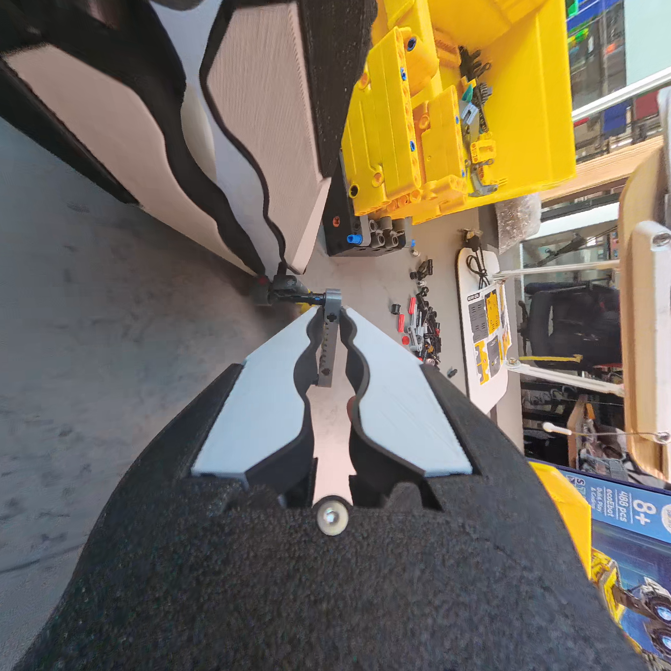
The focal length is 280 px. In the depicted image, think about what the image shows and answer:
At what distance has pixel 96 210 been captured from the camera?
109 millimetres

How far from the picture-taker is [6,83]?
0.065 metres

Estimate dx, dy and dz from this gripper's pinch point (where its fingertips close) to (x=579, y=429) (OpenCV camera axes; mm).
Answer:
(1302, 514, 1347)

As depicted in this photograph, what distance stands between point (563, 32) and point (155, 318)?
0.545 m

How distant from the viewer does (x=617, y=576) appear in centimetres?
39.8

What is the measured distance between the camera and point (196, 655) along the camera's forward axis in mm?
38

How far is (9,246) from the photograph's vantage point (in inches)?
3.68

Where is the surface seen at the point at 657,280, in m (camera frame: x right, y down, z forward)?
(0.272, -0.047, 0.238)

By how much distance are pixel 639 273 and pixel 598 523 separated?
0.406 meters

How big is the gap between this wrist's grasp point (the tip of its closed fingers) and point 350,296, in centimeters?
6.1

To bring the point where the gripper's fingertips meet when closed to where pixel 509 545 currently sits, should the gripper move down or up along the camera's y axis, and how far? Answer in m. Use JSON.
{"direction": "down", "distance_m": 0.053}

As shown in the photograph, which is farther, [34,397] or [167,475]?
[34,397]

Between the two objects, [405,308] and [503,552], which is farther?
[405,308]

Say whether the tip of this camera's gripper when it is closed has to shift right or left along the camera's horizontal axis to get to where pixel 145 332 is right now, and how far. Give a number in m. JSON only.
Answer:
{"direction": "left", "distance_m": 0.081}

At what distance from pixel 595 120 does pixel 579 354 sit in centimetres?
397.9

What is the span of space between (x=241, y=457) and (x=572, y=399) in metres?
2.163

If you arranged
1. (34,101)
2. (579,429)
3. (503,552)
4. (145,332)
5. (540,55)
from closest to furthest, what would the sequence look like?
1. (503,552)
2. (34,101)
3. (145,332)
4. (540,55)
5. (579,429)

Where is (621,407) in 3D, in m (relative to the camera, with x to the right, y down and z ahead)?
(1.779, 0.447, 1.751)

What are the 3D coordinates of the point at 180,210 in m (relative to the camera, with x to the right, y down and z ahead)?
(-0.056, -0.045, 0.101)

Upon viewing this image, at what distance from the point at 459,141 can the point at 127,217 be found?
0.190 m

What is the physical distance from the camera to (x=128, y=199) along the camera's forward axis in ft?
0.313

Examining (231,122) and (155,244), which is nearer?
(231,122)

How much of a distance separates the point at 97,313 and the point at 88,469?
0.192 feet

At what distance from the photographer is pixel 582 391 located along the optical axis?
150.6 cm

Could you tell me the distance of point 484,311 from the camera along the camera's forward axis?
377mm

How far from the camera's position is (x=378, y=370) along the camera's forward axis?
92 millimetres

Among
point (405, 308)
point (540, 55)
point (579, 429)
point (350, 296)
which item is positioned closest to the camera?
point (350, 296)
